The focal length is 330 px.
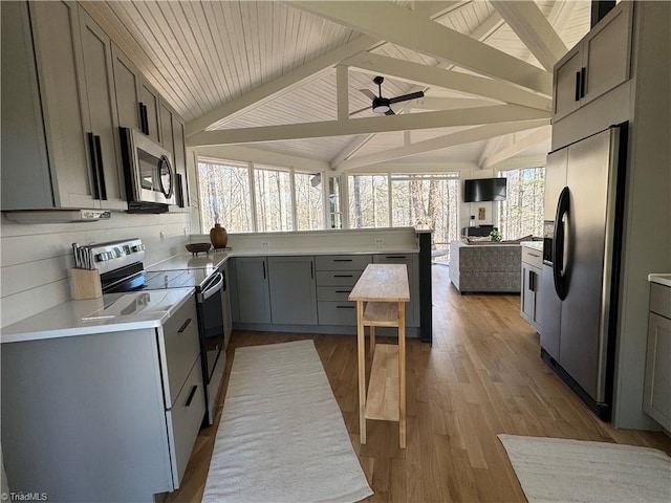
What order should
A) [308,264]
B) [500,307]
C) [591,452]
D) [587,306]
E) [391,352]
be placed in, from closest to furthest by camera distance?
[591,452], [587,306], [391,352], [308,264], [500,307]

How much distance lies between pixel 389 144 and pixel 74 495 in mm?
7485

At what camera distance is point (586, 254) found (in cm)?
204

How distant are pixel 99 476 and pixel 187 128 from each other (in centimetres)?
381

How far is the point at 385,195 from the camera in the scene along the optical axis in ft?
28.8

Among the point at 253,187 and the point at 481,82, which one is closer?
the point at 481,82

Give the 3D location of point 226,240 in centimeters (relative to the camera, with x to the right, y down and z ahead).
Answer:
(-127, -13, 383)

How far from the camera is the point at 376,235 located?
3.75 meters

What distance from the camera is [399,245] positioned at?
11.9 feet

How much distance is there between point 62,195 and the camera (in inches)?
52.6

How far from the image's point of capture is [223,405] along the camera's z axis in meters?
2.28

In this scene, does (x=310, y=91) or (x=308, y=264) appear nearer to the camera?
(x=308, y=264)

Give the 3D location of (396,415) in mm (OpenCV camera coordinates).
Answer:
(340, 909, 1816)

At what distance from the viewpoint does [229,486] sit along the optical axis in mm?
1581

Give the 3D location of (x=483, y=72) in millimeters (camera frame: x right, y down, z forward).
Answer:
(1306, -1574, 2887)

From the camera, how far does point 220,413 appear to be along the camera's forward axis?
2186 millimetres

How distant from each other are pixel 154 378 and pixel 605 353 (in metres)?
2.42

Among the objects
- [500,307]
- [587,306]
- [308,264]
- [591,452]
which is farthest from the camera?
[500,307]

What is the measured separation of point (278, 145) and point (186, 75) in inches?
123

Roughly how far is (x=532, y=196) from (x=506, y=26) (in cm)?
504

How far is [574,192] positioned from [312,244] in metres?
2.58

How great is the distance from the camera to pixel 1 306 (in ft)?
4.37

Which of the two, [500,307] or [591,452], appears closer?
[591,452]
